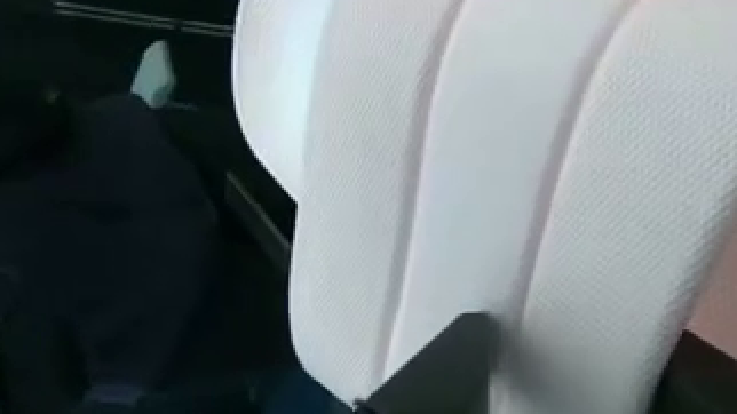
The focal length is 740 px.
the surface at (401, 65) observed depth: 4.6 in.
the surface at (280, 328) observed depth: 34.3 in.
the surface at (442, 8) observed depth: 4.4 in.
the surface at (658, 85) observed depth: 3.4 in.
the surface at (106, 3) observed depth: 87.4 in.
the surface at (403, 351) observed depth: 4.9 in.
